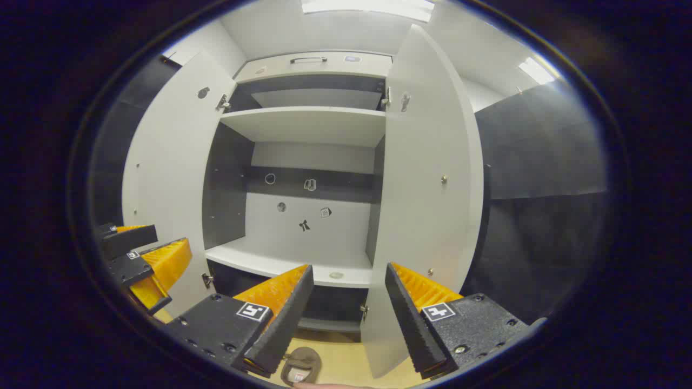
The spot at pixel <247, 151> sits 59 cm from the camera.
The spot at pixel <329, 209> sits 64 cm from the camera.
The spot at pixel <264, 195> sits 64 cm from the camera.
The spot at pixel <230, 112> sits 37 cm from the camera.
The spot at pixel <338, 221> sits 64 cm from the camera.
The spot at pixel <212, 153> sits 38 cm from the camera.
